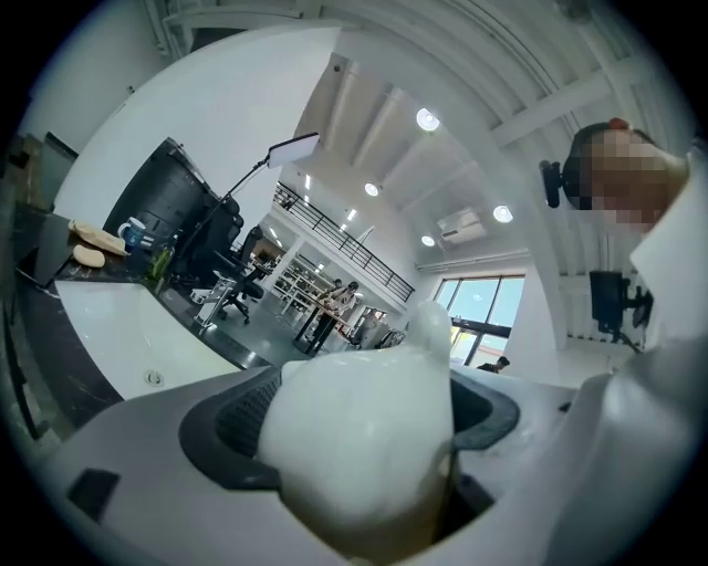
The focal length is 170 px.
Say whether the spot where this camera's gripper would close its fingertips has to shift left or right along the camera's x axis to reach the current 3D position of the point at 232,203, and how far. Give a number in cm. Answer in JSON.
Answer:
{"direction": "left", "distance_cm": 132.2}

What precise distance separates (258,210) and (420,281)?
650.6 cm

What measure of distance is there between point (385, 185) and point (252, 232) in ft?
18.483

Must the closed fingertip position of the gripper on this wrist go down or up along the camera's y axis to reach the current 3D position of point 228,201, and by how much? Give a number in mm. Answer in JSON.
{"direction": "up", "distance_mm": 898}

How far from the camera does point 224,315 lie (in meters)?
1.651

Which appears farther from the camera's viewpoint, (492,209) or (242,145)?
(492,209)

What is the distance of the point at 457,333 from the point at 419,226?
441.3 cm

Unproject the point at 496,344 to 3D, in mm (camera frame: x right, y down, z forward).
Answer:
(3668, 1561, 3514)

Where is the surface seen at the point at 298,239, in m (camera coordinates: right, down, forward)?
(-2.060, -1.620, 5.586)

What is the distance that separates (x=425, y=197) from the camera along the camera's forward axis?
5234mm

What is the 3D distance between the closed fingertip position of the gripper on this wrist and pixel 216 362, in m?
0.467

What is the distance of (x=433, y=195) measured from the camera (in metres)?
5.003

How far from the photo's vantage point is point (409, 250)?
277.30 inches

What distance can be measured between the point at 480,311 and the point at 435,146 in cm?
501.9

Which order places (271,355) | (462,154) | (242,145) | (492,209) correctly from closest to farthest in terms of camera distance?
(242,145) → (271,355) → (462,154) → (492,209)

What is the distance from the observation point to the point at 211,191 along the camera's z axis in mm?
1181

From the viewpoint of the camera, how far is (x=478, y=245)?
499.0cm

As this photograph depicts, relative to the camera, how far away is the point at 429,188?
4.894 meters

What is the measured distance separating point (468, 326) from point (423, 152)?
5.432 metres

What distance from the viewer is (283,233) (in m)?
5.602

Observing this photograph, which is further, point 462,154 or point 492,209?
point 492,209

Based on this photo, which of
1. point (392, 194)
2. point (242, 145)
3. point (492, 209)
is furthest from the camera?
point (392, 194)

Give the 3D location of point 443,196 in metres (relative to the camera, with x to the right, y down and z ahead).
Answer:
(2.865, -2.968, 4.811)

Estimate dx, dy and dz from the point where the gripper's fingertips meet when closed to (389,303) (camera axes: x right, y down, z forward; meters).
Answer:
(1.358, 0.699, 6.662)

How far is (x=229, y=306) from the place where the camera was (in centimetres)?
201.8

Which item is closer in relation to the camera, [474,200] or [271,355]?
[271,355]

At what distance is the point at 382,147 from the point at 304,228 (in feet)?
12.621
